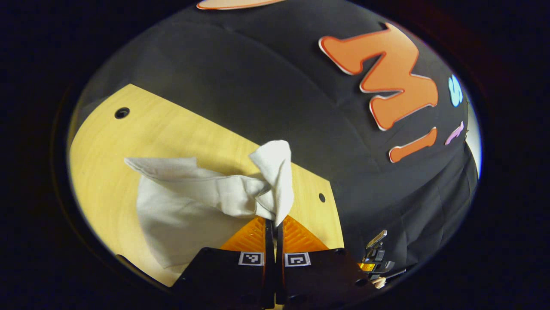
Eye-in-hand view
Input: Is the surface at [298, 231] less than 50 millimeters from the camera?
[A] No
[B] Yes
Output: A
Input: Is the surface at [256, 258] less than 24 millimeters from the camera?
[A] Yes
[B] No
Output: B
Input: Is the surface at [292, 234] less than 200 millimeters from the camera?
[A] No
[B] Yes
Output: B
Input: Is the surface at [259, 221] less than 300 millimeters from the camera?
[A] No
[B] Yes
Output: B
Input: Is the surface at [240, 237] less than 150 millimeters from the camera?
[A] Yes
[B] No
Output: A
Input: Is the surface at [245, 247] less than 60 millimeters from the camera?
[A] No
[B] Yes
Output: A
